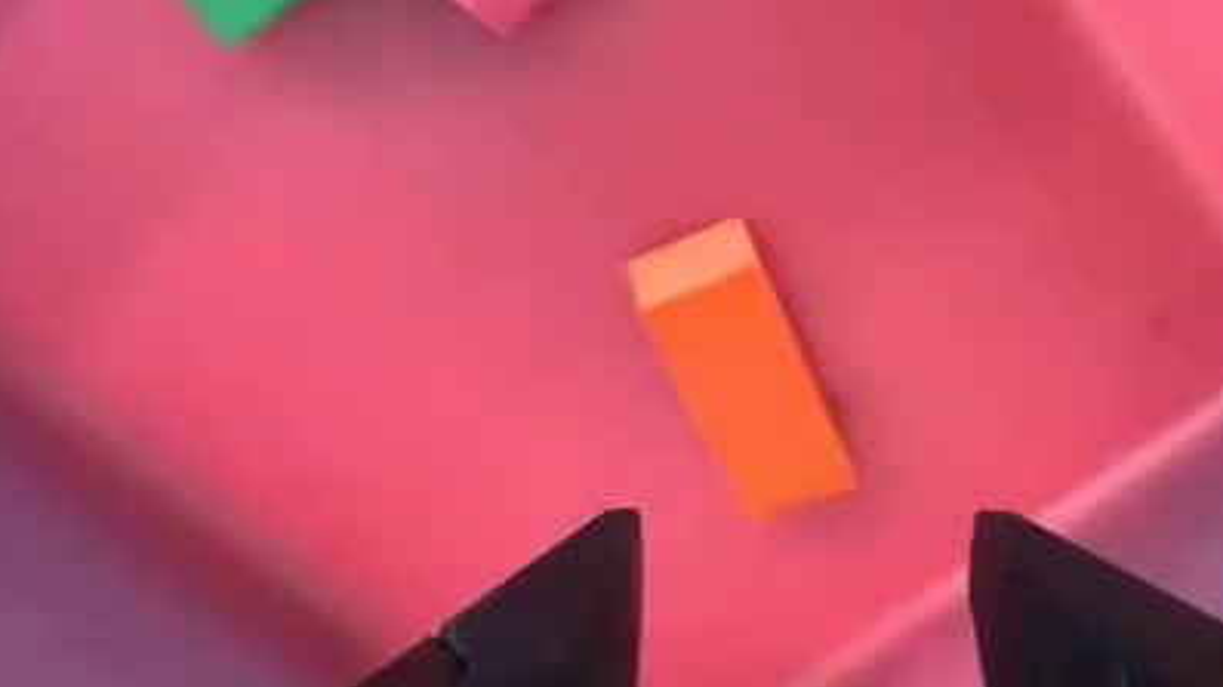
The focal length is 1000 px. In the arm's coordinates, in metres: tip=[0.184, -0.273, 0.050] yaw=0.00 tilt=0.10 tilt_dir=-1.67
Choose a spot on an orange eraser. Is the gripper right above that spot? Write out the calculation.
Orange eraser: pixel (703, 288)
Going straight down, the gripper lands at: (801, 351)
Gap right in the image: about -0.015 m
Gap up in the image: about 0.010 m
Image right, in the arm's axes = (cos(yaw), sin(yaw)) = (cos(0.00), sin(0.00)) = (1.000, 0.000)
Image up, in the arm's axes = (-sin(yaw), cos(yaw)) = (0.000, 1.000)
Move = gap right * image right + gap up * image up = -0.015 * (1.000, 0.000) + 0.010 * (0.000, 1.000) = (-0.015, 0.010) m
Goal = tip + move = (0.184, -0.273) + (-0.015, 0.010) = (0.169, -0.263) m
Length of the move = sqrt((-0.015)^2 + 0.010^2) = 0.018 m
Lined up (within 0.02 m)? 0.018 < 0.02, so yes
